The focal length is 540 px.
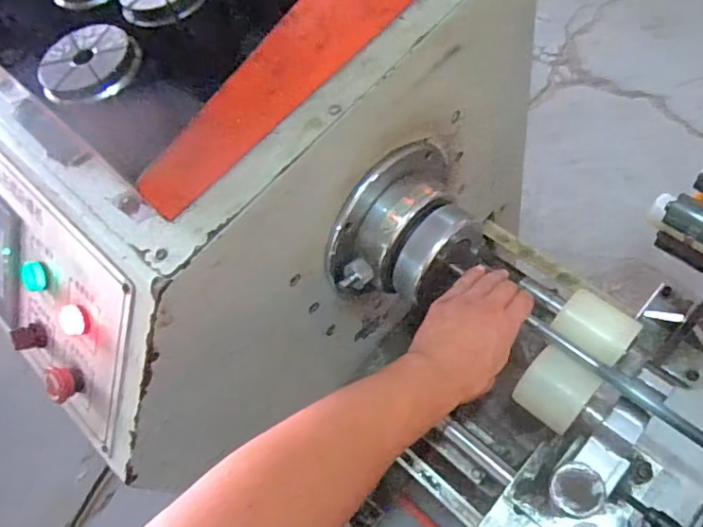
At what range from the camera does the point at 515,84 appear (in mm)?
698

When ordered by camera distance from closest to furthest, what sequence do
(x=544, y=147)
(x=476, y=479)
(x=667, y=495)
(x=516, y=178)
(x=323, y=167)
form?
(x=323, y=167) < (x=667, y=495) < (x=476, y=479) < (x=516, y=178) < (x=544, y=147)

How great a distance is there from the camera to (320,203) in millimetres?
531

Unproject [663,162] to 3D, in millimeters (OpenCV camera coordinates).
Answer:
(812, -263, 1355)

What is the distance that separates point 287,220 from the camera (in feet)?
1.664

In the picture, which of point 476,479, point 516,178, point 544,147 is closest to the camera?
point 476,479

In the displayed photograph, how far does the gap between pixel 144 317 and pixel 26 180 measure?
20.6 centimetres

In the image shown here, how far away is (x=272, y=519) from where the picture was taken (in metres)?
0.306

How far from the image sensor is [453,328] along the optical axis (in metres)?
0.495

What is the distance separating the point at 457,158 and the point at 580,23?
159.9cm

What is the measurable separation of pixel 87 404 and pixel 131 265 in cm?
18.8

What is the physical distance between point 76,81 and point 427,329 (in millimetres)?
339

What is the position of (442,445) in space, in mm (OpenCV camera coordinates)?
(124, 248, 716)

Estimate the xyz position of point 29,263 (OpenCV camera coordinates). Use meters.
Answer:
(-0.309, 0.001, 0.550)

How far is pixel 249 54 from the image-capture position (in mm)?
443

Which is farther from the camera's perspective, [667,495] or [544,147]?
[544,147]

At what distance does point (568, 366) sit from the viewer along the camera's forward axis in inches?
19.76

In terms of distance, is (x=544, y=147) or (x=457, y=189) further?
(x=544, y=147)

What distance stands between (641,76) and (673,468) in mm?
1590

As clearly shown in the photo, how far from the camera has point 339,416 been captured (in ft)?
1.236

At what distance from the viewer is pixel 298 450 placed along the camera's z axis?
1.128 ft

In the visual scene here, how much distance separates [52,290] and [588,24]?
1.994m

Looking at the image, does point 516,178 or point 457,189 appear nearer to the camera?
point 457,189
